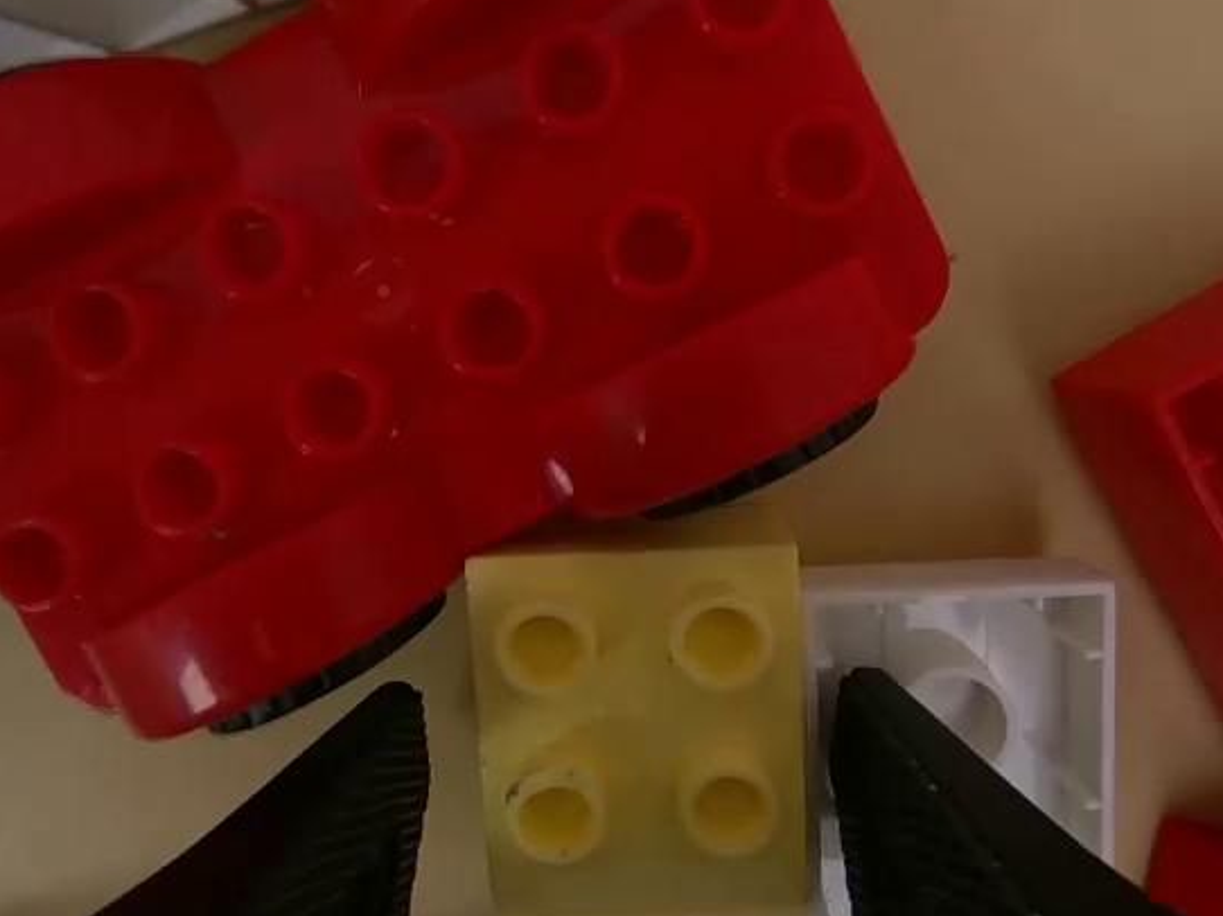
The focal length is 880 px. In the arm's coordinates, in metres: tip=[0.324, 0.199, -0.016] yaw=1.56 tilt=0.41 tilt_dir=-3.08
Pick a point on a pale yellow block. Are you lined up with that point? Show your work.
Pale yellow block: at (644, 723)
Spot straight below the gripper: (633, 725)
Offset right in the picture ≈ 0.001 m
Offset up in the picture ≈ 0.006 m
Picture right, in the arm's axes = (cos(yaw), sin(yaw)) = (cos(1.56), sin(1.56)) = (0.011, 1.000)
Picture up, in the arm's axes = (-sin(yaw), cos(yaw)) = (-1.000, 0.011)
Move = offset right × picture right + offset up × picture up = 0.001 × (0.011, 1.000) + 0.006 × (-1.000, 0.011) = (-0.006, 0.001) m
Target = tip + move = (0.324, 0.199) + (-0.006, 0.001) = (0.318, 0.200) m
Distance to move = √((-0.006)² + 0.001²) = 0.006 m
Lined up (within 0.02 m)? 0.006 < 0.02, so yes
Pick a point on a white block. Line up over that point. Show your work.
White block: at (1081, 723)
Spot straight below the gripper: (633, 725)
Offset right in the picture ≈ 0.049 m
Offset up in the picture ≈ 0.000 m
Picture right, in the arm's axes = (cos(yaw), sin(yaw)) = (cos(1.56), sin(1.56)) = (0.011, 1.000)
Picture up, in the arm's axes = (-sin(yaw), cos(yaw)) = (-1.000, 0.011)
Move = offset right × picture right + offset up × picture up = 0.049 × (0.011, 1.000) + 0.000 × (-1.000, 0.011) = (0.001, 0.049) m
Target = tip + move = (0.324, 0.199) + (0.001, 0.049) = (0.325, 0.248) m
Distance to move = √(0.001² + 0.049²) = 0.049 m
Lined up before the move (within 0.02 m)? 0.049 ≥ 0.02, so no
